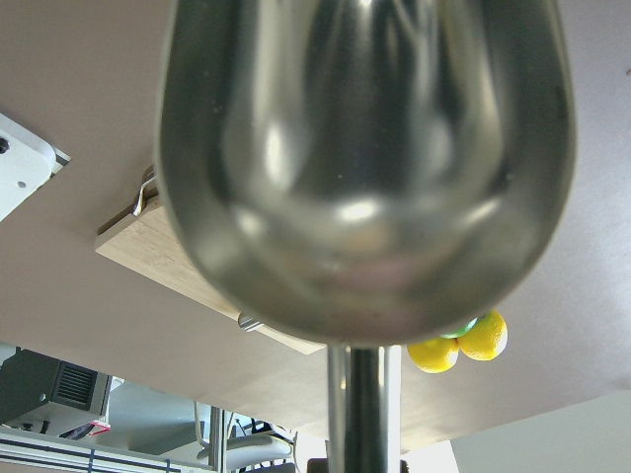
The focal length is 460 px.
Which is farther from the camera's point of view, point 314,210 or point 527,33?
point 527,33

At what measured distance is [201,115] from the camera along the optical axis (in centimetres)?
8.5

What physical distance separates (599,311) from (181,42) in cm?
73.7

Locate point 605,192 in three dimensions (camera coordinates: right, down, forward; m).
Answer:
(0.292, -0.045, 0.458)

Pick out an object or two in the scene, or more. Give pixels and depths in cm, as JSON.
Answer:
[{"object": "scoop", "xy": [364, 167], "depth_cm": 8.1}]

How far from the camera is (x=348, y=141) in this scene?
82 millimetres

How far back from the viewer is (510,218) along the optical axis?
3.58 inches

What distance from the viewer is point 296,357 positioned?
68.2 centimetres

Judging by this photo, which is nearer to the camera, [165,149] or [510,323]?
[165,149]

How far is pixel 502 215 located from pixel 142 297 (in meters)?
0.498

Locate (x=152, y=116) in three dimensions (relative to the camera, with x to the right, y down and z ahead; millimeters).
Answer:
(-122, -90, 343)

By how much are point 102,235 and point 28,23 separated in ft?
0.650

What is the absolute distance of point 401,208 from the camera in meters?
0.081

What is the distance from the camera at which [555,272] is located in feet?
1.857

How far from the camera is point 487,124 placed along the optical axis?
0.092m

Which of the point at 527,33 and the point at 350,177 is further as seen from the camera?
the point at 527,33

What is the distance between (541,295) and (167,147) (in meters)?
0.623

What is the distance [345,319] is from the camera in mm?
75
